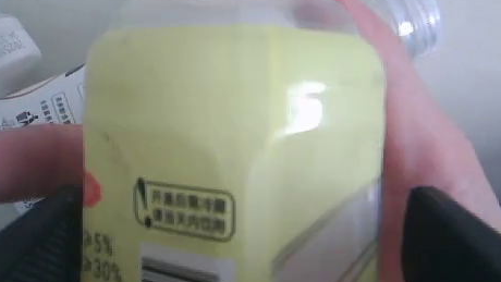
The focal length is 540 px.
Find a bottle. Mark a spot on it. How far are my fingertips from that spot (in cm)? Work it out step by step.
Where the fingertips would meet: at (253, 226), depth ≈ 12.0 cm
Bottle: at (234, 121), depth ≈ 7.9 cm
Forward = object depth − fingertip depth = 7.9 − 12.0 = -4.1 cm
Right of the fingertips ≈ -0.3 cm
Down from the fingertips ≈ -2.7 cm
Straight-line distance = √(forward² + right² + down²) = √((-4.1)² + (-0.3)² + (-2.7)²) = 4.9 cm
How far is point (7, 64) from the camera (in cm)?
19.9
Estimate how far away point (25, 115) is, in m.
0.182
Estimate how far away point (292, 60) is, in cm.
8.3
